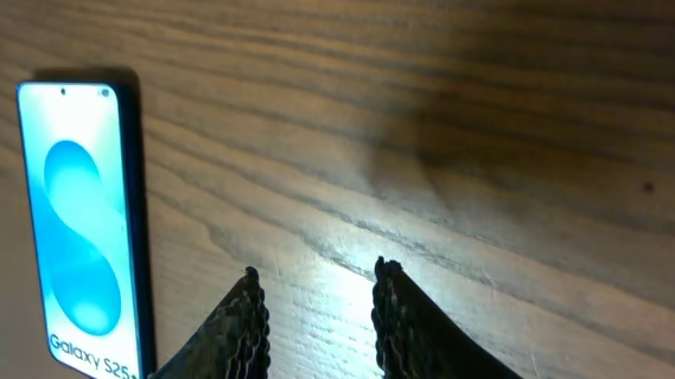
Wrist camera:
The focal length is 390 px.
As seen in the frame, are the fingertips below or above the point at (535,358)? Above.
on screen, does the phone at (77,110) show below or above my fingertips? Above.
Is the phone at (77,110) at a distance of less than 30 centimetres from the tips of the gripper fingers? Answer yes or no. Yes.
